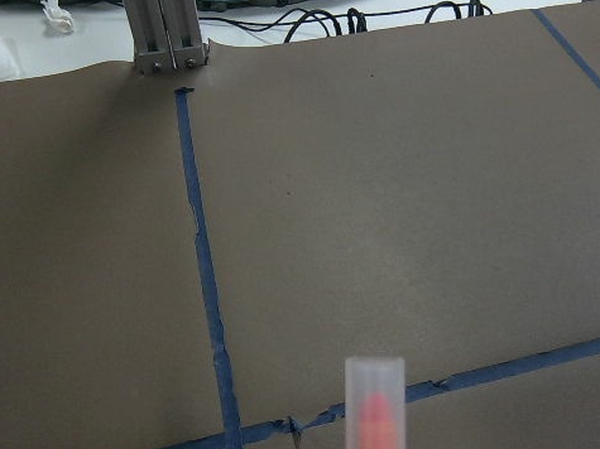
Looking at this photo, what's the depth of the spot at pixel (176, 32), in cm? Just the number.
55.1

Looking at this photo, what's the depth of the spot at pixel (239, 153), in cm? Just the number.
50.8

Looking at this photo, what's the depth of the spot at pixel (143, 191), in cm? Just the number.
48.3

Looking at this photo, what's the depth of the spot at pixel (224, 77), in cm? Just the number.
57.9

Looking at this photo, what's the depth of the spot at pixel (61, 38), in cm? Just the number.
82.0

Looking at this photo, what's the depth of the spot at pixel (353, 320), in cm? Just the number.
39.5

